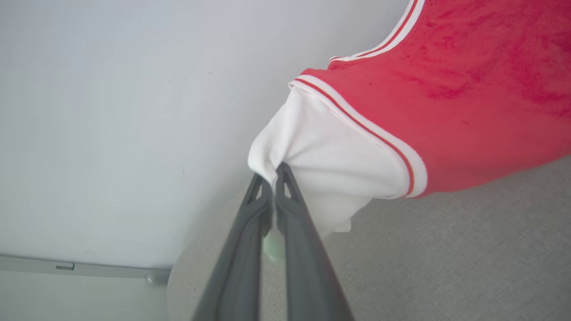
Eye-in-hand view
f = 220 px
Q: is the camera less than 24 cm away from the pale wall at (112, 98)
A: No
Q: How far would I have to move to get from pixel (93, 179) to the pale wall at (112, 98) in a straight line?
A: Approximately 18.2 cm
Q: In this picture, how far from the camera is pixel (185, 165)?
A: Approximately 50.5 cm
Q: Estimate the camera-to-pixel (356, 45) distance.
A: Approximately 53.2 cm
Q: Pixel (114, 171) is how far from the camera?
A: Approximately 43.5 cm
